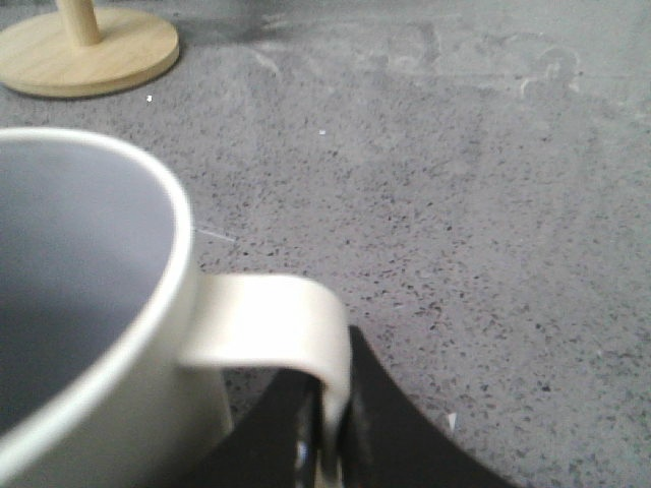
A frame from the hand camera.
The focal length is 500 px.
Q: The spot at (271, 186) vs the cup at pixel (93, 337): is the first one farther from the camera?
A: yep
Q: The spot at (58, 470) vs the spot at (217, 103): is the first one farther from the camera?
A: nope
Q: The spot at (178, 425) vs the spot at (626, 112): is the first one farther from the camera?
A: nope
Q: How far away from the viewer does the spot at (445, 145) sit? (Unit: meters) Just the number.
A: 0.273
Q: The spot at (217, 103) to the cup at pixel (93, 337), how far? (Unit: meters) Just the number.
A: 0.216
Q: Can you tell how far the spot at (470, 143) is from the camera? (Unit: meters) Just the number.
A: 0.274
